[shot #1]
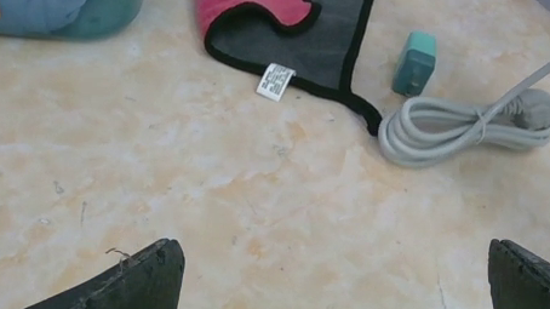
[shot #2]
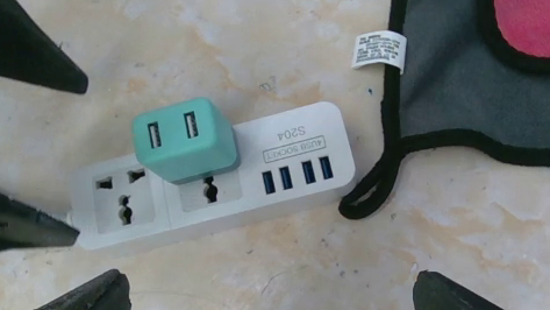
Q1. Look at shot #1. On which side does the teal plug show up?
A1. right

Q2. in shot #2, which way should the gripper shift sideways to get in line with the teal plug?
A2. left

